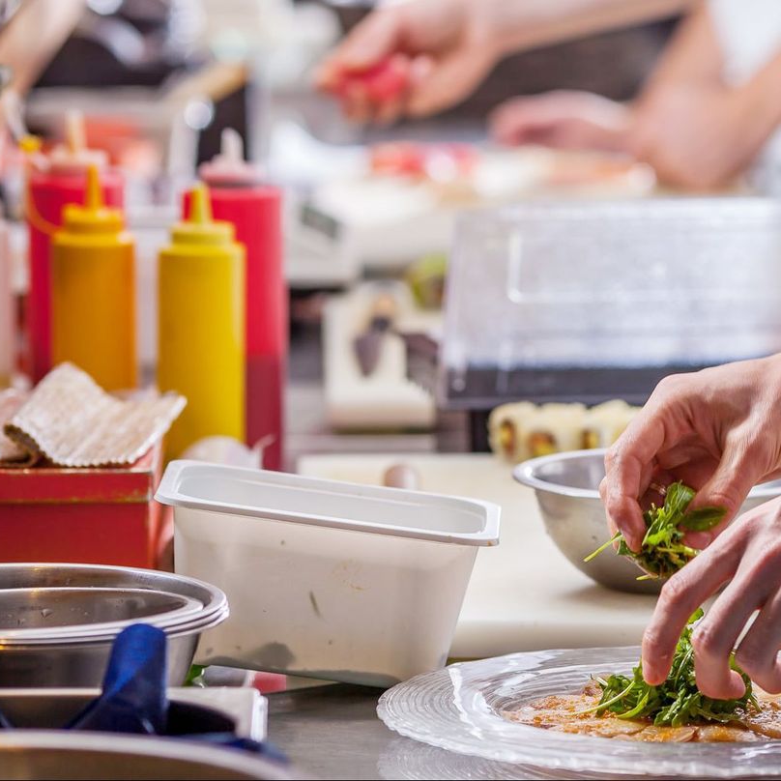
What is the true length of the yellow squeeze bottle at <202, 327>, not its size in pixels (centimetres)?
around 17.2 cm
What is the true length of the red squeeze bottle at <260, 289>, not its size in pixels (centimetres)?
around 25.3 cm
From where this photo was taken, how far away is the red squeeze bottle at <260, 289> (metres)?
around 1.794 m
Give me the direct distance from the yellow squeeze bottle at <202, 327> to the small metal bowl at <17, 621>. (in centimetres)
around 43.4 cm
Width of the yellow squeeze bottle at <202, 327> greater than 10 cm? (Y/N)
N
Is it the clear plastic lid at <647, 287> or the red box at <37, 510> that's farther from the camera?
the clear plastic lid
